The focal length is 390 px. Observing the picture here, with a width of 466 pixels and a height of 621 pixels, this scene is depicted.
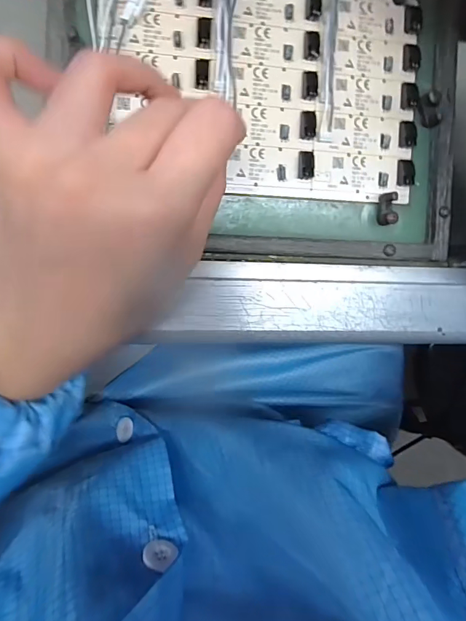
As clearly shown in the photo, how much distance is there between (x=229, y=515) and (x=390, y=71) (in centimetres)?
29.8

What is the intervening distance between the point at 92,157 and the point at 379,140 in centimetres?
18.7

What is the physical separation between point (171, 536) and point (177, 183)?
0.725 feet

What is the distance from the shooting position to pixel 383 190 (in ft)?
0.78

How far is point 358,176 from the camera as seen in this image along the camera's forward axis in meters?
0.23

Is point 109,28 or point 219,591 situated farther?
point 219,591

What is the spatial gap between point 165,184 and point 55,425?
0.395ft

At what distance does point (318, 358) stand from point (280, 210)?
26.7 centimetres

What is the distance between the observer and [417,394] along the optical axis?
67.8cm

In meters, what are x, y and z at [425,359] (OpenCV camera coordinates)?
(0.318, 0.073, 0.663)

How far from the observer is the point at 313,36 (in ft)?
0.70

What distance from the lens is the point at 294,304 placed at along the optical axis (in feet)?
0.77

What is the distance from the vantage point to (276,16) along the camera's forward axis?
0.21 metres

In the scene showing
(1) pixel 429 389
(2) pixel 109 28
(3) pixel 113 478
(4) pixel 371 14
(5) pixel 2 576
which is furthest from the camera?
(1) pixel 429 389

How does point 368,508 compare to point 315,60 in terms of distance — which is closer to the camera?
point 315,60

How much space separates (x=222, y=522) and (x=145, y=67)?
0.855 ft

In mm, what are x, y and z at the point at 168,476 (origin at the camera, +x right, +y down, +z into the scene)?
(-44, 109, 289)

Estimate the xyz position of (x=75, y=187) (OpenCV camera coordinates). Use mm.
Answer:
(-48, -38, 115)

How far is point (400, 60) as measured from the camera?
223mm

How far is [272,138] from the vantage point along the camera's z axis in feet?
0.73

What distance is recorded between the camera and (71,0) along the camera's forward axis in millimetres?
189

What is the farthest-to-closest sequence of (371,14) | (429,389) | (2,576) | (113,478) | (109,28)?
(429,389) > (113,478) > (2,576) > (371,14) > (109,28)

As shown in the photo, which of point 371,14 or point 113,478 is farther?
point 113,478
